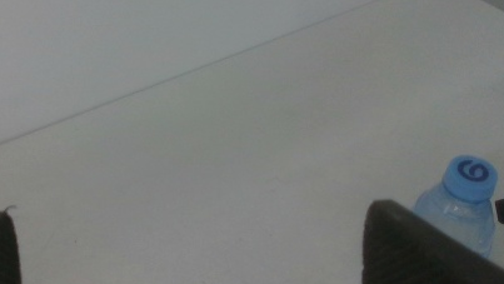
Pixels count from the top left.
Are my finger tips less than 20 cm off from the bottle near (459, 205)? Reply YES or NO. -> NO
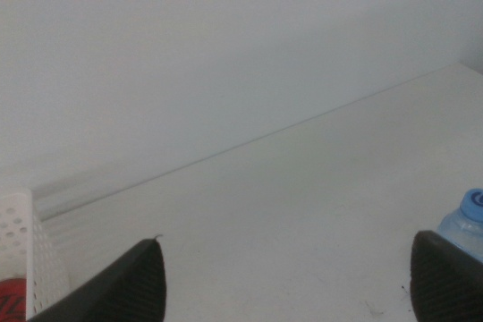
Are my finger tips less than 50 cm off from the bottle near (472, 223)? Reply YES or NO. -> YES
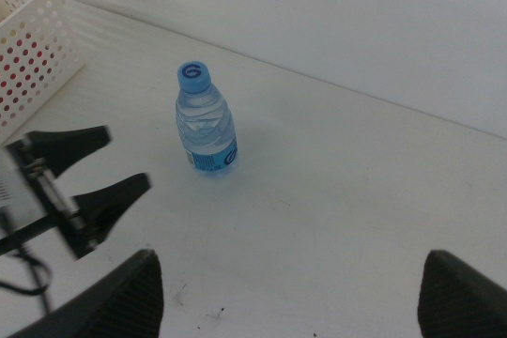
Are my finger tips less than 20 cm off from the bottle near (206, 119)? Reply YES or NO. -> NO
